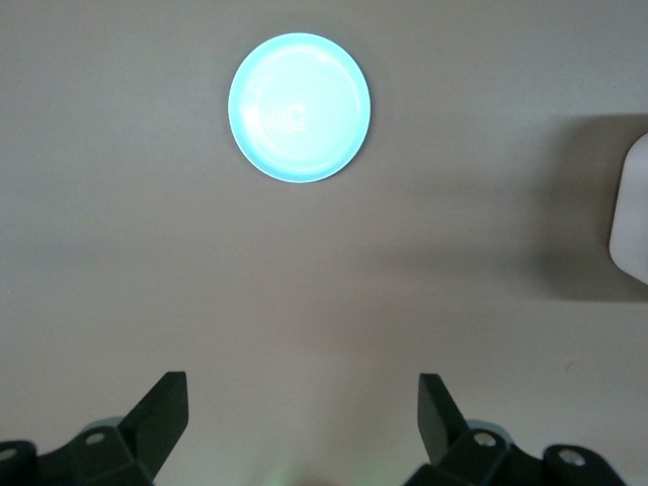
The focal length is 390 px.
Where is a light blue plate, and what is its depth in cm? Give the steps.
Pixel: (300, 105)
Endpoints: (299, 33), (299, 182)
Apparent span = 182 − 33 = 149 px
Actual span ≈ 18.6 cm
Depth = focal length × actual span / apparent span = 390 × 18.6 / 149 = 48.7 cm
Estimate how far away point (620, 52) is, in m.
0.486
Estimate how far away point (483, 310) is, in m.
0.581
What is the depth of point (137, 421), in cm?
11.6
